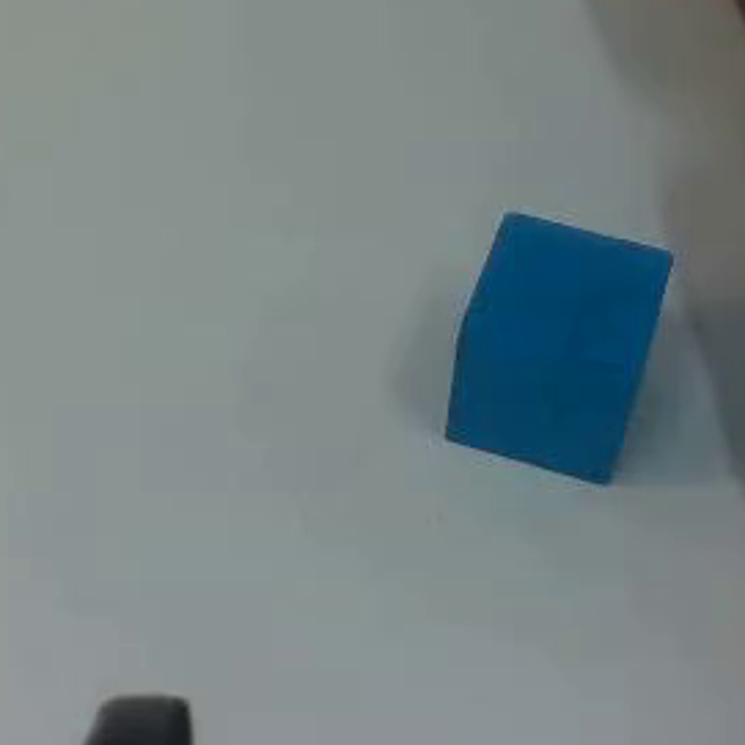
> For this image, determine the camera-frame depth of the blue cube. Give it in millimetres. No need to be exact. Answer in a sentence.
It's 460mm away.
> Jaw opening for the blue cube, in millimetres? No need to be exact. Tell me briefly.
Around 48mm across.
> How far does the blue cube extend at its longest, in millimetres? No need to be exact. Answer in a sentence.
It's about 68mm long.
